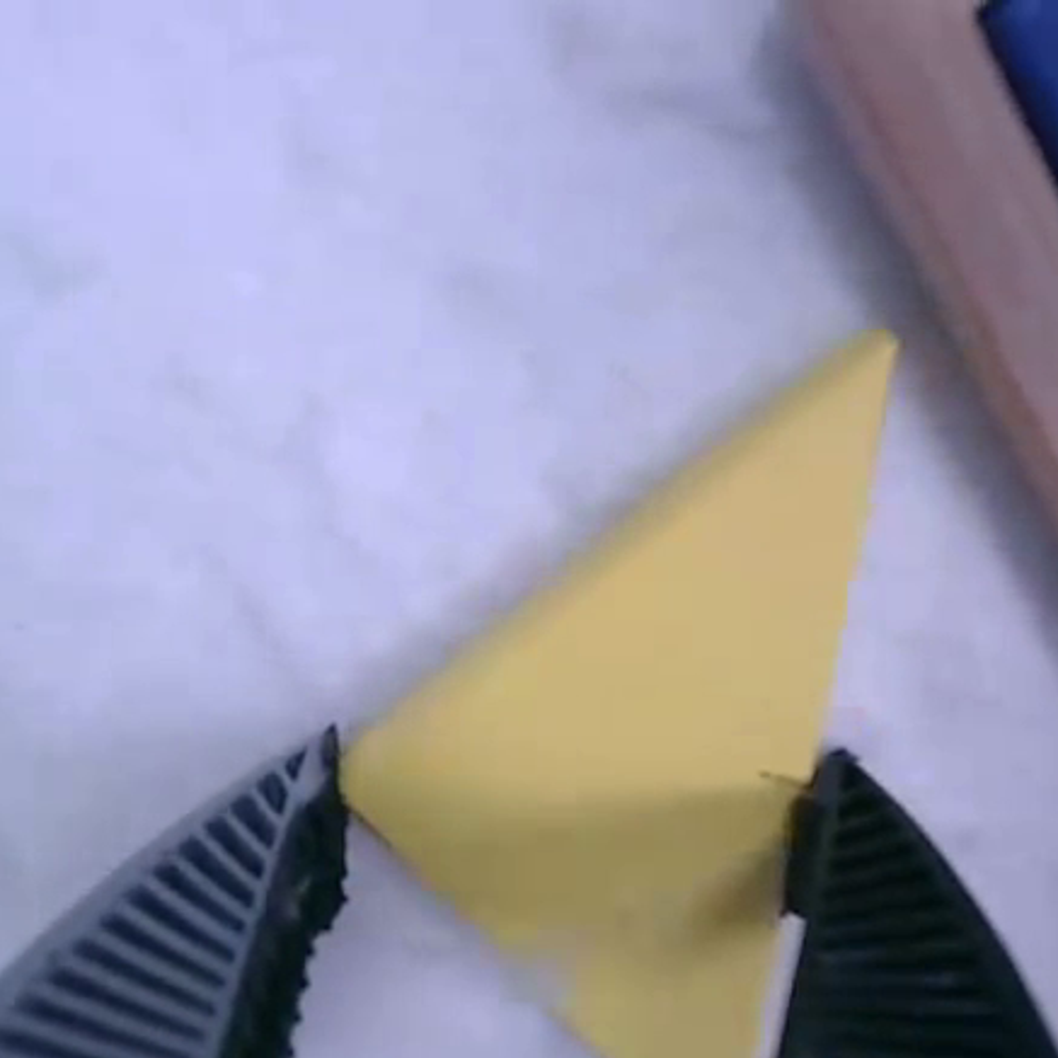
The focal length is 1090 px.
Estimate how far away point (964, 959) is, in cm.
9.0
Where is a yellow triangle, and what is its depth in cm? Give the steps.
Location: (591, 780)
Endpoints: (444, 673), (814, 748)
Span in pixels = sqrt((814 - 444)^2 + (748 - 673)^2) = 378 px
True span: about 4.0 cm
Depth = focal length * true span / span in pixels = 1090 * 4.0 / 378 = 11.5 cm
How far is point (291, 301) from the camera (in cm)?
10.6
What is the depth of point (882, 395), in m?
0.110
